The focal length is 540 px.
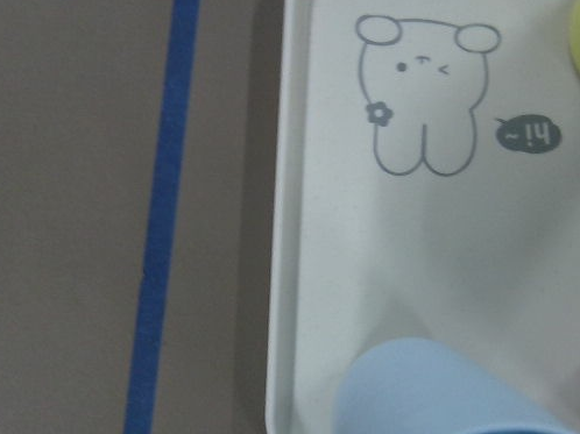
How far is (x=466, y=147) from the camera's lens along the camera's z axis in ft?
0.715

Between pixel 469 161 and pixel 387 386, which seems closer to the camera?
pixel 387 386

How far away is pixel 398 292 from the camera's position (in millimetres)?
213

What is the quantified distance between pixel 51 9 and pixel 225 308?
12.9cm

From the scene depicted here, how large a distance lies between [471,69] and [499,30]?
2.1 centimetres

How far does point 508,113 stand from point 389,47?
0.056m

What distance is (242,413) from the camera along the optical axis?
0.206 m

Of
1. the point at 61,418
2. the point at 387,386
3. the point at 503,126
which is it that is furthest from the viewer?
the point at 503,126

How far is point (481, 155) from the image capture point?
8.61 inches

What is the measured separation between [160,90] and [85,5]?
0.042m

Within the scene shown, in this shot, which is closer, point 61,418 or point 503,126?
point 61,418

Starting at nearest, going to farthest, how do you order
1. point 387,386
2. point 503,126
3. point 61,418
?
point 387,386 → point 61,418 → point 503,126

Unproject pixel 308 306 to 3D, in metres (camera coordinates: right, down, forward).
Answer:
(0.007, 0.034, 0.208)

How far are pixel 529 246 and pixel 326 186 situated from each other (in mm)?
87

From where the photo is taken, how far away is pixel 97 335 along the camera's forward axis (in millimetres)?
202

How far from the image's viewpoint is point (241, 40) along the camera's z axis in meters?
0.210

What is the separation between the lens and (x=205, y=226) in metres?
0.207

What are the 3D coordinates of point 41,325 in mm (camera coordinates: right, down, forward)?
(-91, 39, 200)

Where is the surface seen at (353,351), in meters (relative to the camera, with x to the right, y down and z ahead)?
(0.025, 0.052, 0.210)

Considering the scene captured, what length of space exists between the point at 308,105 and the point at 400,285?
8.0cm

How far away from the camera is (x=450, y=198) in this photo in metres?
0.217

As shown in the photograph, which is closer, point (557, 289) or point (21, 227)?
point (21, 227)

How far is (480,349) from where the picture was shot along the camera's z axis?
216mm
